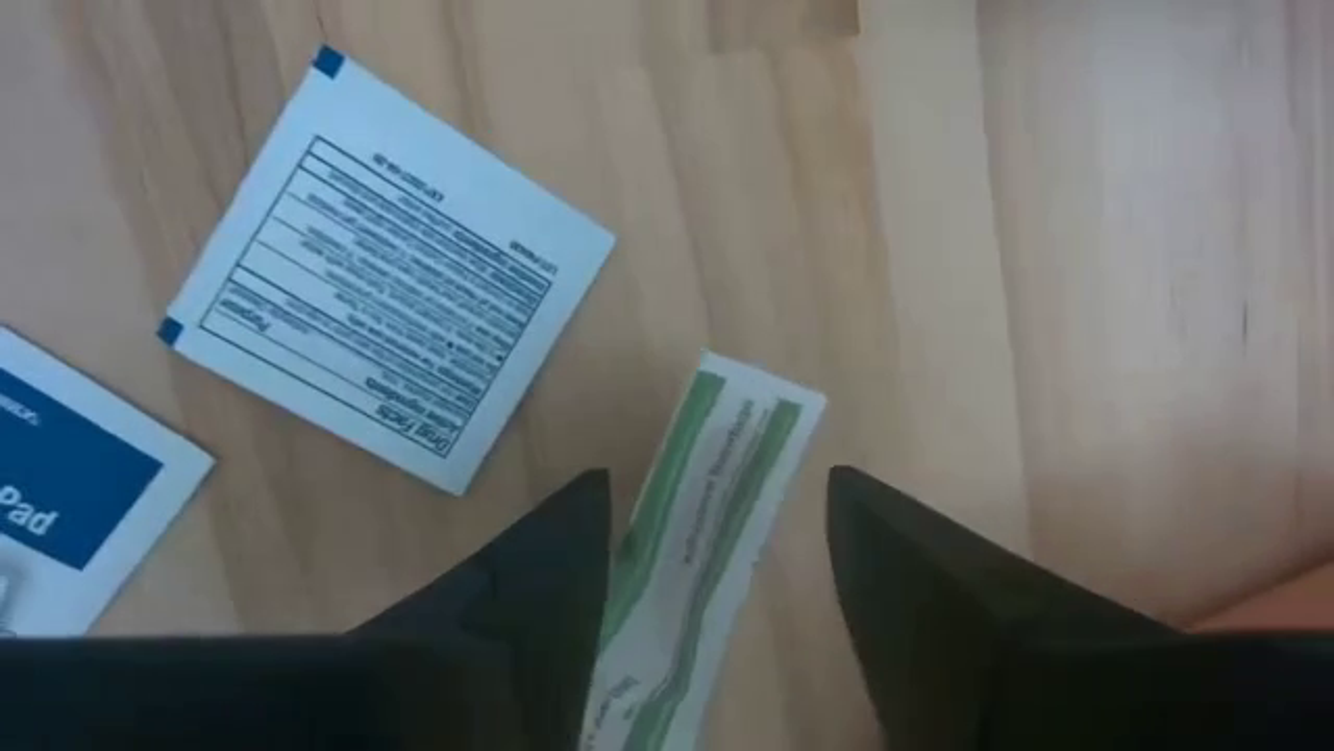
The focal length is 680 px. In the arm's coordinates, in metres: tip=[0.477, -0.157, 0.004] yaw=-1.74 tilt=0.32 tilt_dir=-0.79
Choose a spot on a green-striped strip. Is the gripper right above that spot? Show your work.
Green-striped strip: at (705, 512)
Going straight down, the gripper lands at: (721, 488)
Gap right in the picture ≈ -0.002 m
Gap up in the picture ≈ -0.003 m
Picture right, in the arm's axes = (cos(yaw), sin(yaw)) = (cos(-1.74), sin(-1.74)) = (-0.168, -0.986)
Picture up, in the arm's axes = (-sin(yaw), cos(yaw)) = (0.986, -0.168)
Move = gap right × picture right + gap up × picture up = -0.002 × (-0.168, -0.986) + (-0.003) × (0.986, -0.168) = (-0.003, 0.002) m
Target = tip + move = (0.477, -0.157) + (-0.003, 0.002) = (0.474, -0.155) m
Length of the move = √((-0.003)² + 0.002²) = 0.004 m
Lined up (within 0.02 m)? 0.004 < 0.02, so yes
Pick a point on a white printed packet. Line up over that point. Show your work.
White printed packet: at (386, 293)
Going straight down, the gripper lands at: (721, 488)
Gap right in the picture ≈ -0.052 m
Gap up in the picture ≈ 0.032 m
Picture right, in the arm's axes = (cos(yaw), sin(yaw)) = (cos(-1.74), sin(-1.74)) = (-0.168, -0.986)
Picture up, in the arm's axes = (-sin(yaw), cos(yaw)) = (0.986, -0.168)
Move = gap right × picture right + gap up × picture up = -0.052 × (-0.168, -0.986) + 0.032 × (0.986, -0.168) = (0.040, 0.046) m
Target = tip + move = (0.477, -0.157) + (0.040, 0.046) = (0.517, -0.111) m
Length of the move = √(0.040² + 0.046²) = 0.061 m
Lined up already (within 0.02 m)? 0.061 ≥ 0.02, so no
